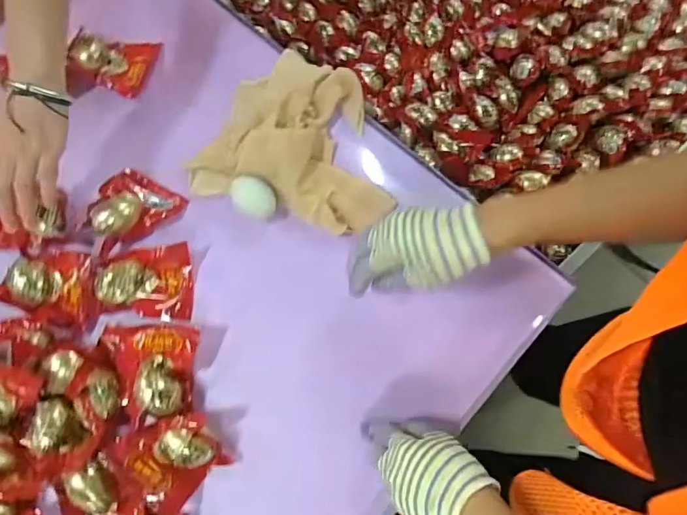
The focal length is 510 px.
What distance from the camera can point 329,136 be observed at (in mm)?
626

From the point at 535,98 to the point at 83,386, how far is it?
75.4 cm

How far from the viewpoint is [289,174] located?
59.3 cm

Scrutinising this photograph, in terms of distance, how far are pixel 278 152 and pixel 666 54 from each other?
26.69 inches

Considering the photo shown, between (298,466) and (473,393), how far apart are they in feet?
0.673

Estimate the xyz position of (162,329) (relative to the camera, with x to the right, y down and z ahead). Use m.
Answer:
(-0.195, 0.077, 0.547)

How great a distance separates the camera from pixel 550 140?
0.778 metres

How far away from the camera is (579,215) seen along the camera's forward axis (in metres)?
0.412

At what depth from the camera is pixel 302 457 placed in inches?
21.79

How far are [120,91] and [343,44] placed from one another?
0.360m

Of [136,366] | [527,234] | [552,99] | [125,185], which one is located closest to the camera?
[527,234]

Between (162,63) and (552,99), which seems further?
(552,99)

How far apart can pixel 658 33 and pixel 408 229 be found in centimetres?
68.6

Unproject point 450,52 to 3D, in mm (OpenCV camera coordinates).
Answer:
(176, -336, 834)

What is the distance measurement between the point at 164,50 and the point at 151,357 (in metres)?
0.431

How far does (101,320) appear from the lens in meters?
0.571

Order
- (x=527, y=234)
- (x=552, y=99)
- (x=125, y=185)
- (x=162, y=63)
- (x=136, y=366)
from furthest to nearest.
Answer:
(x=552, y=99) → (x=162, y=63) → (x=125, y=185) → (x=136, y=366) → (x=527, y=234)

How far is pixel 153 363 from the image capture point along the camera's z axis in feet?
1.787

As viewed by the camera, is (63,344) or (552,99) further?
(552,99)

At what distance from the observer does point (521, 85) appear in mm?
808

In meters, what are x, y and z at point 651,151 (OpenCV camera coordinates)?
(0.477, -0.163, 0.787)

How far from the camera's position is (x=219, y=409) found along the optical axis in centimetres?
55.5
